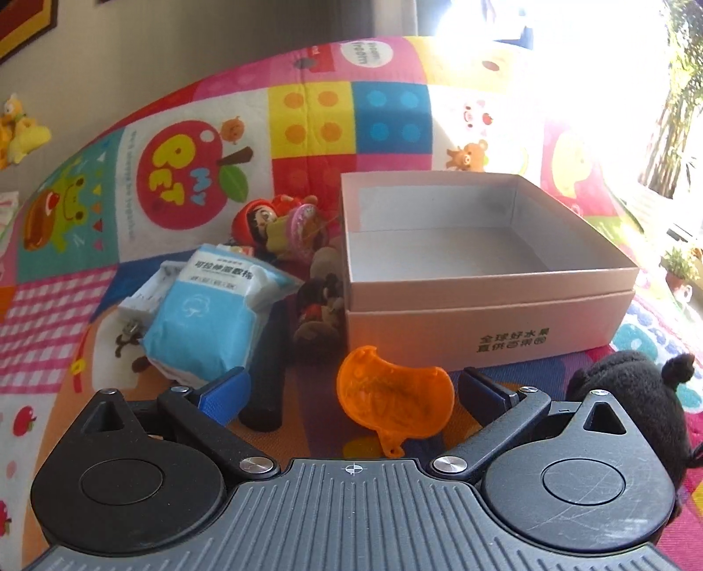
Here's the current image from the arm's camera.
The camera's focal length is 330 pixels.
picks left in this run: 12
Can you tell me whether the open pink box located at (483, 307) or the spot at (109, 361) is closer to the camera?
open pink box located at (483, 307)

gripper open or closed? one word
Open

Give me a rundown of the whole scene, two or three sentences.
A dark grey gripper is over a colourful patchwork-print mat with cartoon pictures on it. An open pink box sits on the right, with a blue and white packet and a pile of small toys to its left, an orange plastic piece in front and a dark plush toy at the right edge. Bright light comes in from the upper right, where there are some green plants.

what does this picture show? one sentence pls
A robot gripper facing an open pink box, a blue and white packet, an orange plastic piece and some toys on a brightly patterned mat.

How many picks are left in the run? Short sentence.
There are 12 picks left.

